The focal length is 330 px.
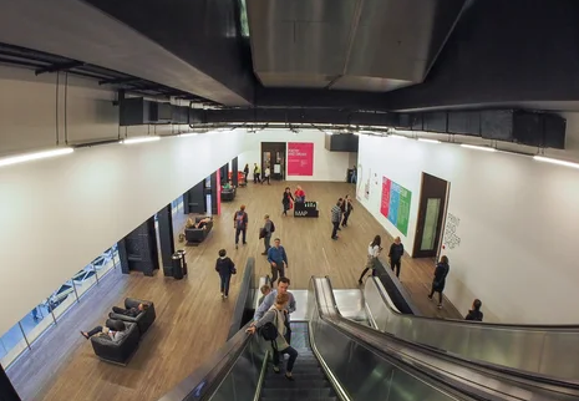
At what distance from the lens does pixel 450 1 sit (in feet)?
9.81

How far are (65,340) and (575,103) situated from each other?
8.76 m

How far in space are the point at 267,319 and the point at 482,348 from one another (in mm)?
2679

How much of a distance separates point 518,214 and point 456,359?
14.4ft

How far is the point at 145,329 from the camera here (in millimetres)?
6732

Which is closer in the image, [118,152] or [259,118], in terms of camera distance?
[118,152]

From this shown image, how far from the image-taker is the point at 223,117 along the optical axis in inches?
310

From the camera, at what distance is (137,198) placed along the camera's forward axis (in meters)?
5.78

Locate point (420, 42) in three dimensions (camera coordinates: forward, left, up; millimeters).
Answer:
(3506, -1350, 1637)

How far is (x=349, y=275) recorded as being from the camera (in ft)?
29.8

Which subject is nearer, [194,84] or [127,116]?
[194,84]

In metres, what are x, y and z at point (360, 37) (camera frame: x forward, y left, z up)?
(3.27, -0.68, 1.59)

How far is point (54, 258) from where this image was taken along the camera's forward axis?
3667 mm

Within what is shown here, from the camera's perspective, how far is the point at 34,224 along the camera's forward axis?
132 inches

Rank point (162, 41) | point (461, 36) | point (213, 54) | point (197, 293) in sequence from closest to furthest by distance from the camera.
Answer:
1. point (162, 41)
2. point (213, 54)
3. point (461, 36)
4. point (197, 293)

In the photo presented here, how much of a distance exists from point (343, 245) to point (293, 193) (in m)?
7.51

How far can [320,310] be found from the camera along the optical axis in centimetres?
560

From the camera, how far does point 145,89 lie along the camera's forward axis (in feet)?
16.0

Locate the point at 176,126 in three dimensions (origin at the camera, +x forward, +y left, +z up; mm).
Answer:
(7750, 2752, 1782)

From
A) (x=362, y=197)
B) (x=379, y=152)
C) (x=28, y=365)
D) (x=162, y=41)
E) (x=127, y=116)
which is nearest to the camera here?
(x=162, y=41)

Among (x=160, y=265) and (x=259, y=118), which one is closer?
(x=259, y=118)

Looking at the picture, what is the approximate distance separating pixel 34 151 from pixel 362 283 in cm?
761

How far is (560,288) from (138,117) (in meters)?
6.57
